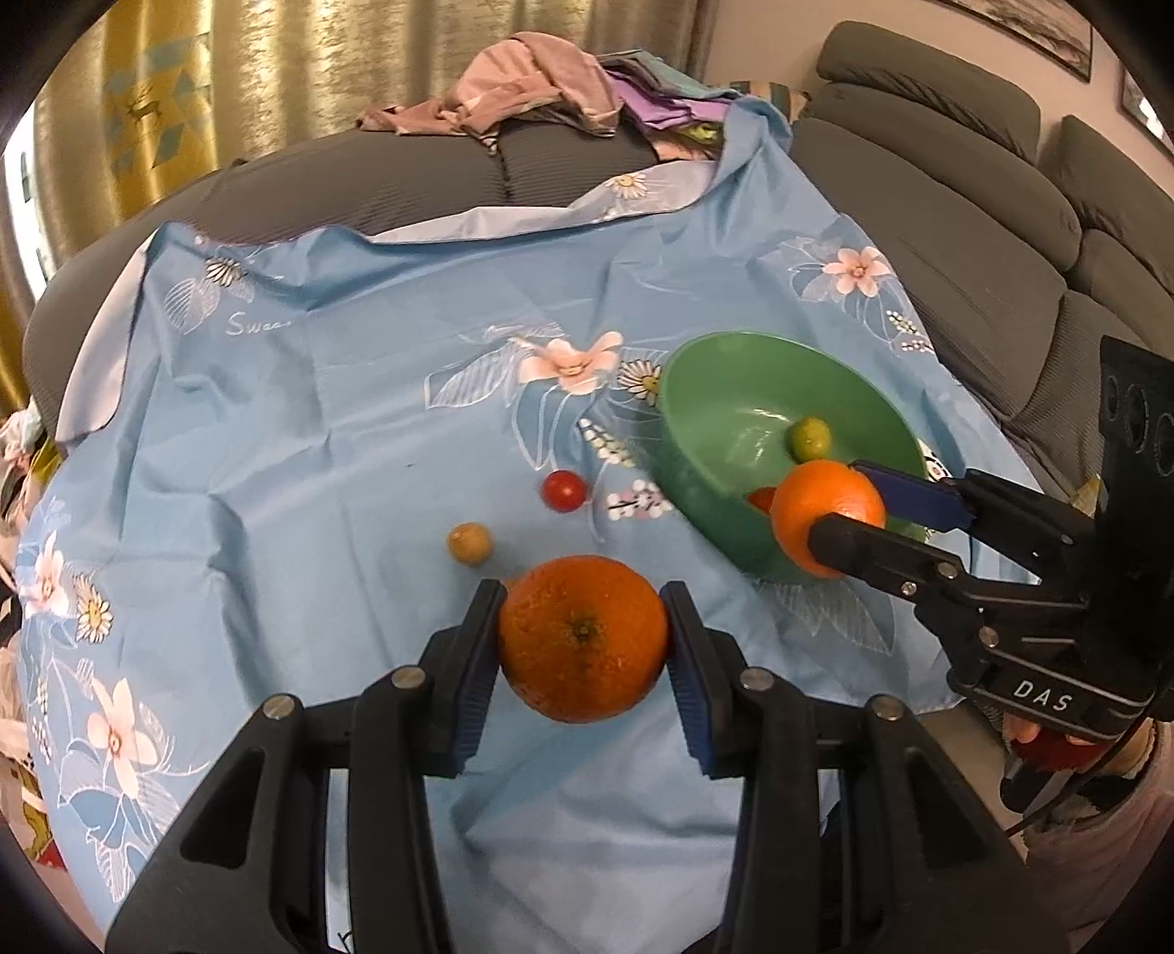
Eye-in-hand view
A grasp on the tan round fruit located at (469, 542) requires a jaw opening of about 27 mm.
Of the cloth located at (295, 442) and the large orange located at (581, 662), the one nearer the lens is the large orange.
